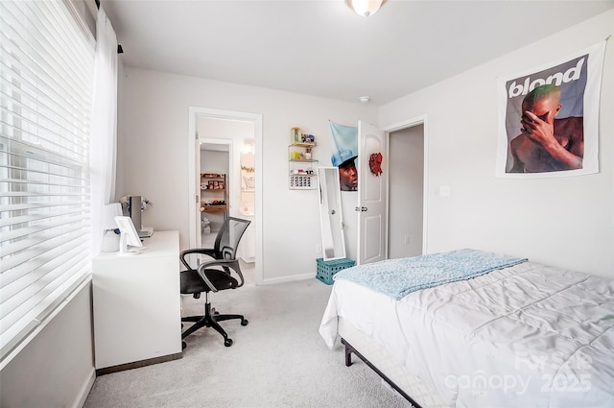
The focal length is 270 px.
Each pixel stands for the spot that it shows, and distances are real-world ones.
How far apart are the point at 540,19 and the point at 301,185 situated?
2.70m

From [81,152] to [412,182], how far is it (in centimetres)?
413

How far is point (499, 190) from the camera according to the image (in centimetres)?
259

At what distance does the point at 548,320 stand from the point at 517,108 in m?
2.02

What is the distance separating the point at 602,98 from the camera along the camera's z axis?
195 cm

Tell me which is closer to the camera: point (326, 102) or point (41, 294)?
point (41, 294)

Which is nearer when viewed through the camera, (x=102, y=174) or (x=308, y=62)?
(x=102, y=174)

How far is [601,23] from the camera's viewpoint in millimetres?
1970

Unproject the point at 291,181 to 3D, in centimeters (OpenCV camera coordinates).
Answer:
(-21, -29, 359)

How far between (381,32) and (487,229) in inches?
82.9

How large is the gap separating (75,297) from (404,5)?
2726mm

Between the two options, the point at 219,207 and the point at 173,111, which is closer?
the point at 173,111

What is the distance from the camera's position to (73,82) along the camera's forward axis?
5.20ft

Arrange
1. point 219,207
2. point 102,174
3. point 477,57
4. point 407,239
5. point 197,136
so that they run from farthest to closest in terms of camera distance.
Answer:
1. point 219,207
2. point 407,239
3. point 197,136
4. point 477,57
5. point 102,174

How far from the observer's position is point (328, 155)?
382 cm

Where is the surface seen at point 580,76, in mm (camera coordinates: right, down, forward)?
(2077, -968, 2045)

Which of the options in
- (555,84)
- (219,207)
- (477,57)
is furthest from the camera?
(219,207)

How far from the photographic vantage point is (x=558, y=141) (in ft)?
7.09

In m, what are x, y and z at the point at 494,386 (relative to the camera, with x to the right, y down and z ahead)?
(0.68, 0.66, 0.98)

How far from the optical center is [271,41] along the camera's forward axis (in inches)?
91.6

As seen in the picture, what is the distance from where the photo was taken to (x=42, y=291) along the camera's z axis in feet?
4.00

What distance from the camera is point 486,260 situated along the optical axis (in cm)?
215

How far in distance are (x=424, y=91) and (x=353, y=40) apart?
5.01 ft
